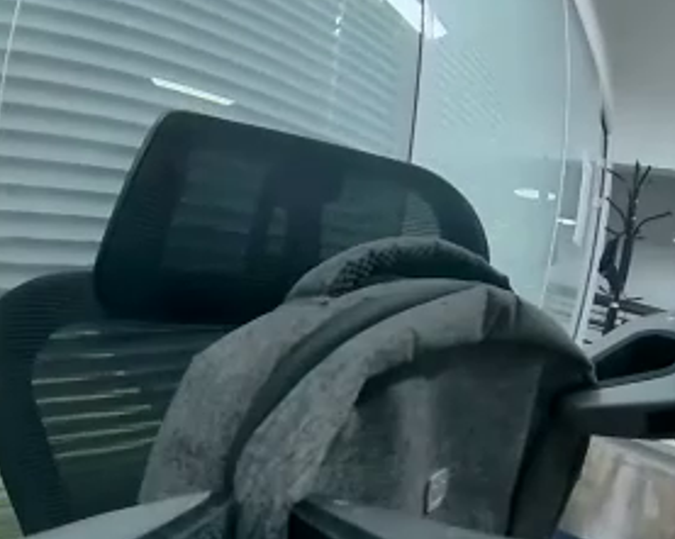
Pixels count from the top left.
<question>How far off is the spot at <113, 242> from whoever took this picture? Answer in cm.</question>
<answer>approximately 18.9 cm</answer>
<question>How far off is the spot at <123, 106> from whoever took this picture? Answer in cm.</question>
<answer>approximately 28.0 cm</answer>
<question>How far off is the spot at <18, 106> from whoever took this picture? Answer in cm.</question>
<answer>approximately 21.3 cm</answer>
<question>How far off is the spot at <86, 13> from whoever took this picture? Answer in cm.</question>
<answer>approximately 24.1 cm</answer>
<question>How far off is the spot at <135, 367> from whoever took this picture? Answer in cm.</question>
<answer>approximately 25.6 cm</answer>
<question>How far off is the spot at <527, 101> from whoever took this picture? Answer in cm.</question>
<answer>approximately 100.3 cm</answer>
